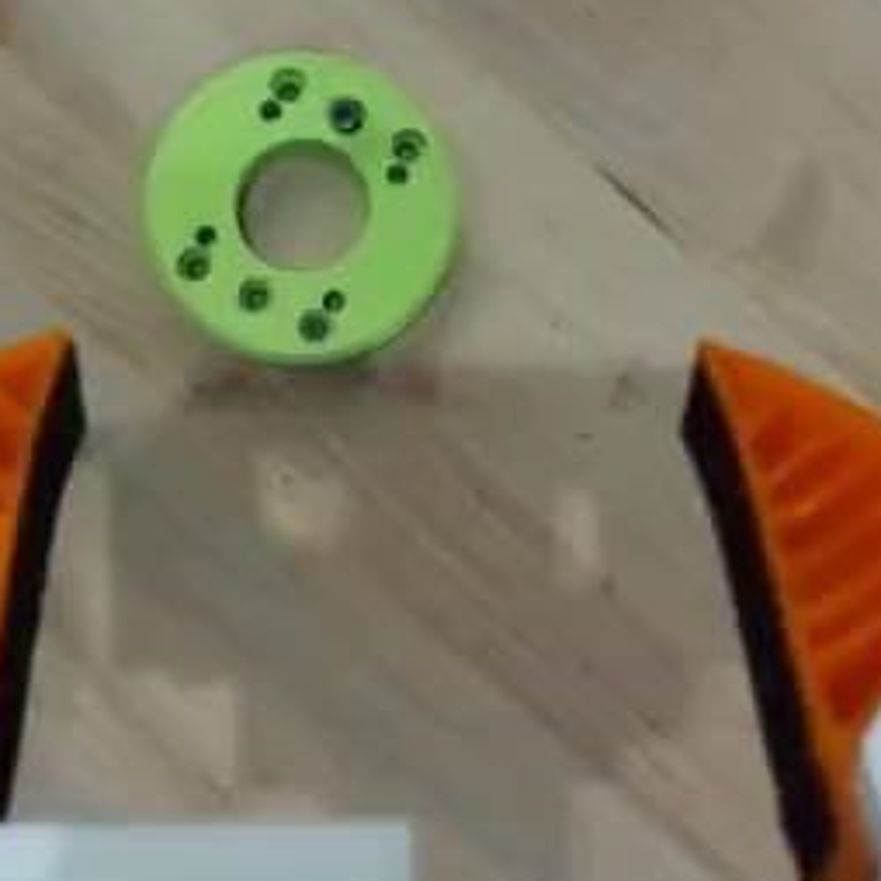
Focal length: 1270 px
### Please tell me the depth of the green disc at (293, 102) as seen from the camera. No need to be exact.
That's 36 cm.

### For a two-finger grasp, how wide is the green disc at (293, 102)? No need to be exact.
About 9 cm.

